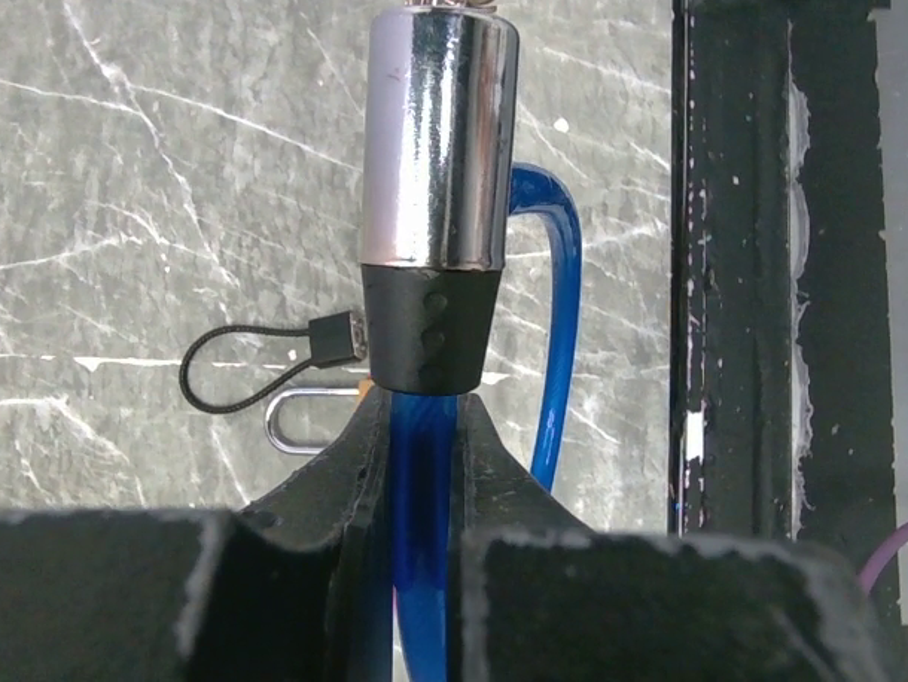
The object referred to as the chrome cylinder is roughly 4 cm long.
The chrome cylinder is roughly 2 cm across.
From where the picture was taken, the chrome cylinder is about 9 cm away.
